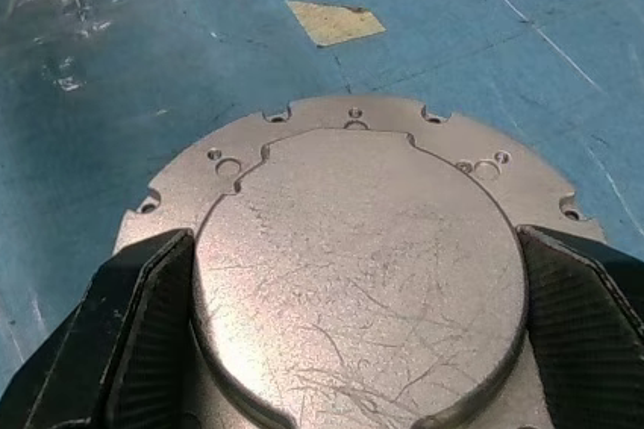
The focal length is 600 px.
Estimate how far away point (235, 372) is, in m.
0.08
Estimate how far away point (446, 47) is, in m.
0.20
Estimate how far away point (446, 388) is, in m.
0.08
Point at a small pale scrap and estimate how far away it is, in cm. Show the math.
Location: (328, 23)
Endpoints: (298, 22), (384, 31)
Apparent size = √((384 − 298)² + (31 − 22)²) = 86 px
Physical size ≈ 3.0 cm
Depth = focal length × physical size / apparent size = 600 × 3.0 / 86 = 20.9 cm
